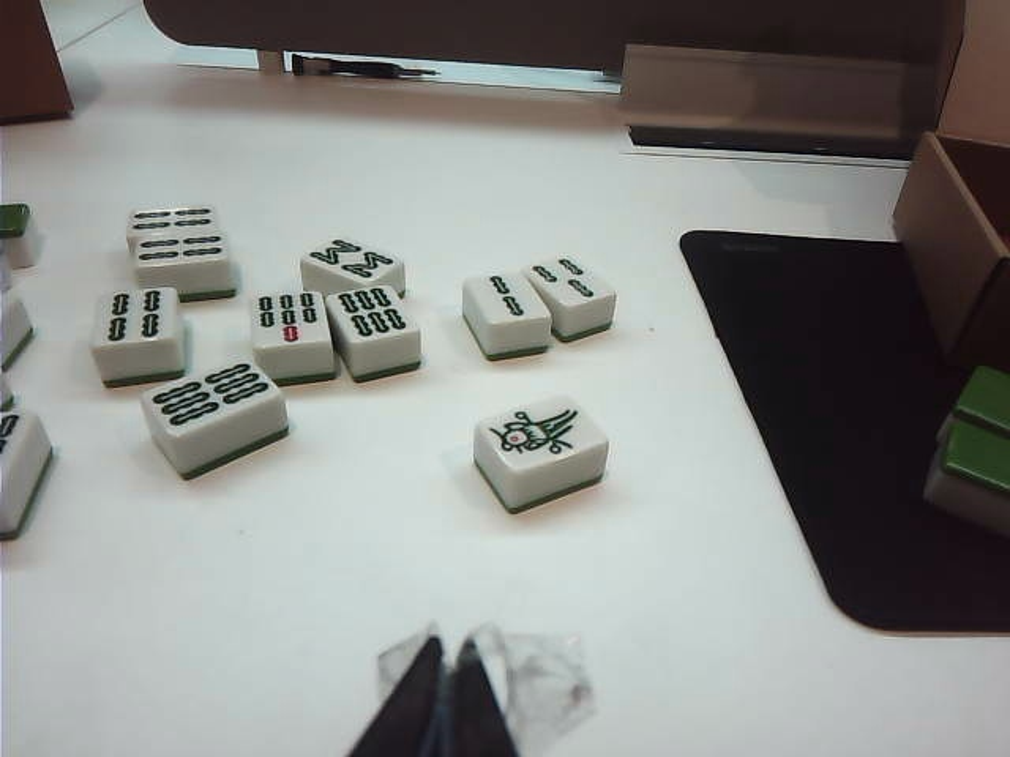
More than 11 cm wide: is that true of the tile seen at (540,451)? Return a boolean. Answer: false
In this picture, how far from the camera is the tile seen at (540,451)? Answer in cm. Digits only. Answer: 26.5
